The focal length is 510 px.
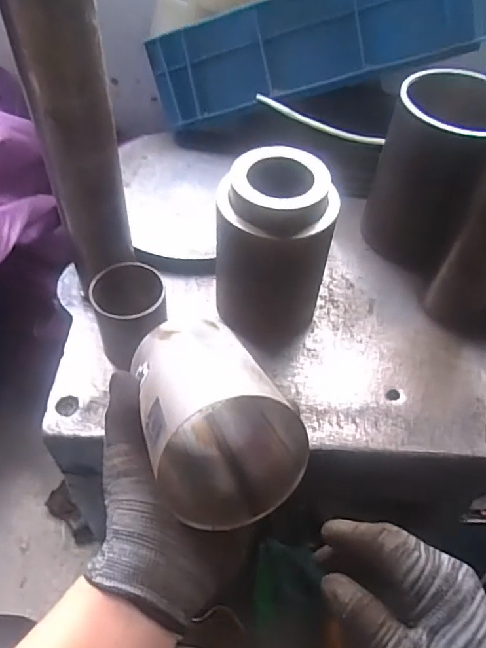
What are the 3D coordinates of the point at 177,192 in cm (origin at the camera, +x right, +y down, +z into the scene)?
(-8.5, -17.3, 67.0)

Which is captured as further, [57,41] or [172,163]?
[172,163]

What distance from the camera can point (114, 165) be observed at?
466 mm

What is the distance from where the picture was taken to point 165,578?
0.969ft

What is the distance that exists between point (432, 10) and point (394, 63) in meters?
0.068

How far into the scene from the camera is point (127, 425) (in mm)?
339

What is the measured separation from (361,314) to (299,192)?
196mm

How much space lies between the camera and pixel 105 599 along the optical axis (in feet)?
0.938

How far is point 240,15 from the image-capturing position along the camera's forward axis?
0.649m

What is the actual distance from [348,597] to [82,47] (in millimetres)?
415

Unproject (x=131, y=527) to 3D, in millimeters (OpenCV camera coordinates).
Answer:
(-66, 121, 303)

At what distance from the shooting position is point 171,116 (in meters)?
0.725

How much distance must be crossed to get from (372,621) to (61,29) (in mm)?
436

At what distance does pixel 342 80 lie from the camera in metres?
0.672

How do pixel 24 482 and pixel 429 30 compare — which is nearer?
pixel 429 30

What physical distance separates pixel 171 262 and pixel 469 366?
35.1 cm

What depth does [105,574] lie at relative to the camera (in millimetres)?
294

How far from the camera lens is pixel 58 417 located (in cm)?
48.7

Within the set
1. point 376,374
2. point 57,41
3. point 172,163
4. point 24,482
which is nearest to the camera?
point 57,41

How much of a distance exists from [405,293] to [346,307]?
0.251ft

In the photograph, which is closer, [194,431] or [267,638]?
[194,431]

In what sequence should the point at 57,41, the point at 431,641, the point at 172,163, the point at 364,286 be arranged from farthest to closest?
the point at 172,163 → the point at 364,286 → the point at 57,41 → the point at 431,641

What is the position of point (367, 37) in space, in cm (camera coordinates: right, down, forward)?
(15.7, -36.0, 64.2)
